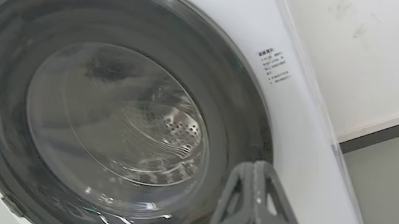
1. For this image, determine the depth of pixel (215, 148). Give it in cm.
approx. 47.1 cm
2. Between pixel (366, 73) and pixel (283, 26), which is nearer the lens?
pixel (283, 26)
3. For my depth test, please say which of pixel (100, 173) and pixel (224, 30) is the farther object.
pixel (100, 173)
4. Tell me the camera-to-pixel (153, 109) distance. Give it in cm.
approx. 55.0 cm
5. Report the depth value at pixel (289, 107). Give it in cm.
approx. 44.8 cm
